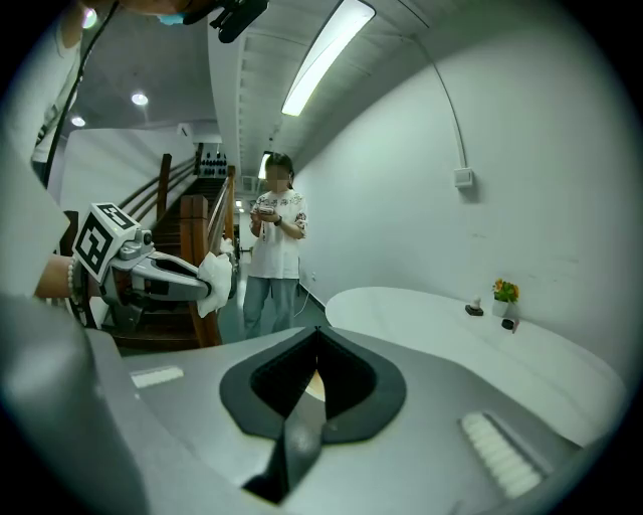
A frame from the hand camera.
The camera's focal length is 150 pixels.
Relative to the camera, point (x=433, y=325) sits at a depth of 41.6 cm.
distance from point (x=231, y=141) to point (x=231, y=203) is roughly 111.1 cm
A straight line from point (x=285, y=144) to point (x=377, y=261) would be 233.8 cm long.
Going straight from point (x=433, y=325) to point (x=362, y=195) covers 104.3 cm.
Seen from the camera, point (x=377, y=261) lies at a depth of 106.6 cm.
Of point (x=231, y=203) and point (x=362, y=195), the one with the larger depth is point (x=231, y=203).
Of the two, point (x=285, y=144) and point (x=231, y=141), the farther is point (x=285, y=144).
